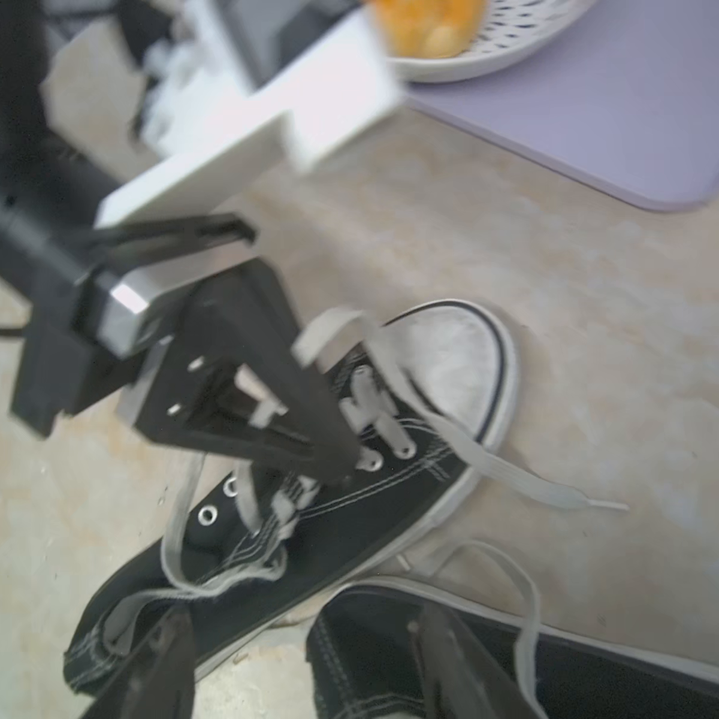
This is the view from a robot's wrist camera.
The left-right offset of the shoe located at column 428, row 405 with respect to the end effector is 0.056 m to the right.
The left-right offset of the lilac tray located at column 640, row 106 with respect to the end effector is 0.205 m to the right.
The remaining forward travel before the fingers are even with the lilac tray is 0.238 m.
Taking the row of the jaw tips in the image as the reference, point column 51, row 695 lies below it.
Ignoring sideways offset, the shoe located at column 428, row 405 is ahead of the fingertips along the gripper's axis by 0.109 m.
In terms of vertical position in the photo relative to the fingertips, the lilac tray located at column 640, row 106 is further up.
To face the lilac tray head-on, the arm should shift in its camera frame up.
